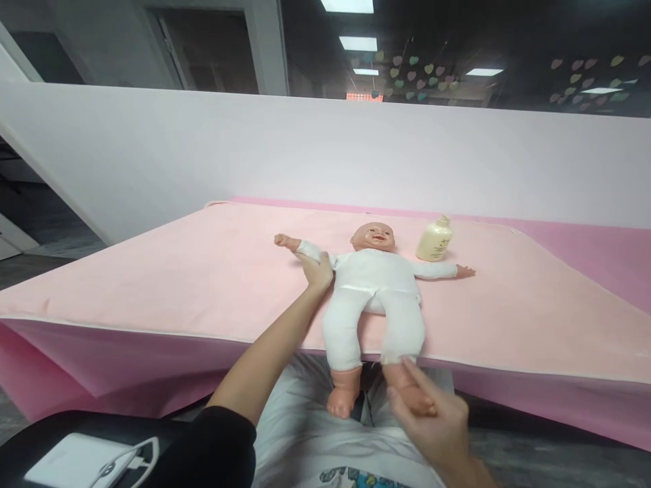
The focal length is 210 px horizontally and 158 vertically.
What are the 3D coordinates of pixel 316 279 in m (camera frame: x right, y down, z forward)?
(-0.016, 0.095, 0.431)

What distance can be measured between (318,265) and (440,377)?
50.2 centimetres

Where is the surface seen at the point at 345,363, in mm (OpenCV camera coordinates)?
(29, 222, 296)

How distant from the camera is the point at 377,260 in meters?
0.464

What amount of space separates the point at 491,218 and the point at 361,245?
0.785 meters

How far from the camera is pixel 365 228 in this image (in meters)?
0.546

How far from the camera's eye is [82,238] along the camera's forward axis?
1.811 meters

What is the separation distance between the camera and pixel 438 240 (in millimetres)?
505

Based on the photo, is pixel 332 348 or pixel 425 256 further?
pixel 425 256

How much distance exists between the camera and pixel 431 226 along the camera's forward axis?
0.509 metres

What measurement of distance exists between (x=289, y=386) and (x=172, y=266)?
0.447 metres

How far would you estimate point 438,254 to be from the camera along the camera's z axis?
537 millimetres

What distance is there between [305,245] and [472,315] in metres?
0.389

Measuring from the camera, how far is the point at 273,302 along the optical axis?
437 mm

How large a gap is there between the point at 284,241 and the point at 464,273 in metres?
0.444

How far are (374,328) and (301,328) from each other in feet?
0.407

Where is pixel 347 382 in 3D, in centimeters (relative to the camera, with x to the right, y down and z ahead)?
(3.1, 25.2, 28.9)

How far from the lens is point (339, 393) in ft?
0.944

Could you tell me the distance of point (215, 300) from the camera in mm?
451
